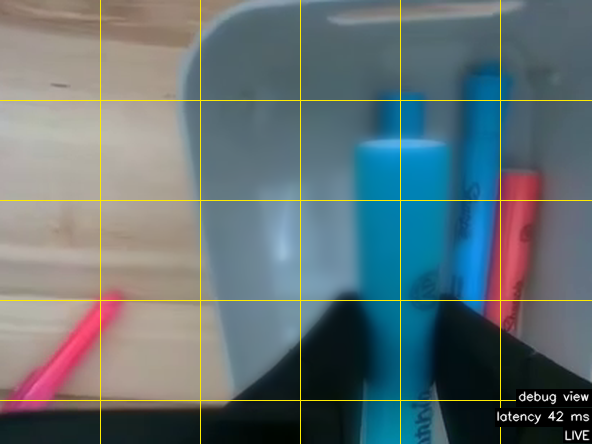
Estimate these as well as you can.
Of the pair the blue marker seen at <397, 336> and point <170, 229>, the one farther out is point <170, 229>.
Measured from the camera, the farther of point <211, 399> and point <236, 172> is point <211, 399>.
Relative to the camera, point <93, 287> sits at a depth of 8.8 in.
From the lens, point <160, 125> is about 8.0 in away.
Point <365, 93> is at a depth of 7.6 in.
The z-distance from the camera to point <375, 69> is 7.5 in.
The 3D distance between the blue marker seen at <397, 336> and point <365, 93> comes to 5.1 in.
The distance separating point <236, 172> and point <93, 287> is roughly 3.5 in.
